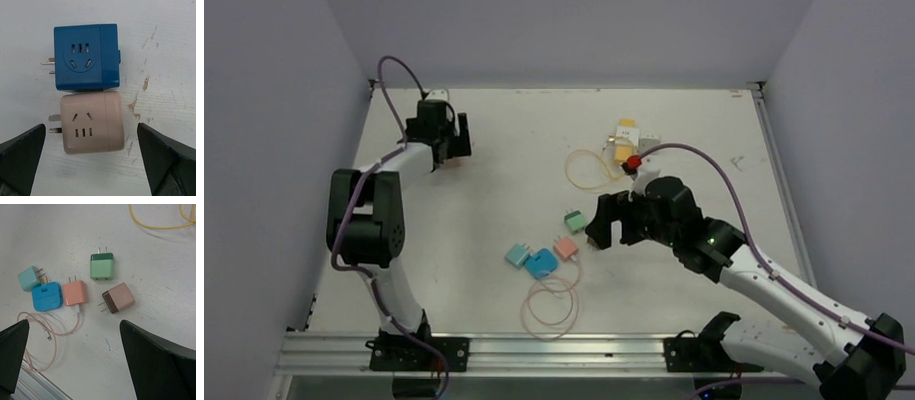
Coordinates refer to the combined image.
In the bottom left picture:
The z-distance from the camera to the green charger at 101,266 is 28.5cm.
In this image, the blue charger at 47,298 sits on the gripper's left.
Aligning the TCP with the green charger at 101,266 requires a shift to the right.
